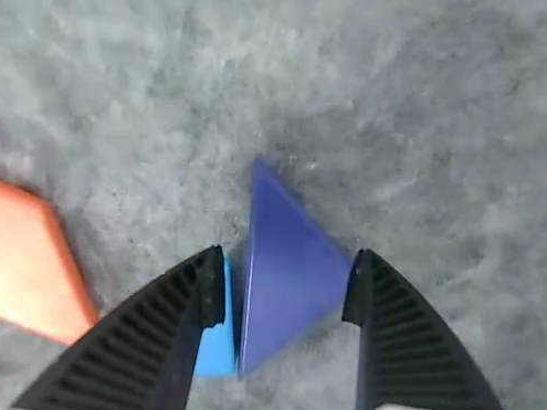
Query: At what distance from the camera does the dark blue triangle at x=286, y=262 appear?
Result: about 14.4 cm
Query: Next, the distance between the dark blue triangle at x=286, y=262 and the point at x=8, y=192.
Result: about 7.9 cm
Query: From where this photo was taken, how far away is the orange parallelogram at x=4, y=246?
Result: about 13.7 cm
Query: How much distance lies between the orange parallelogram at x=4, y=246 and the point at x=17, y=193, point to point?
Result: about 1.5 cm
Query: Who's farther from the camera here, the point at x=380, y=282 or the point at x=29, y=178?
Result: the point at x=29, y=178
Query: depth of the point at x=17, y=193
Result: about 13.7 cm
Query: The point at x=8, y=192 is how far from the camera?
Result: about 13.5 cm
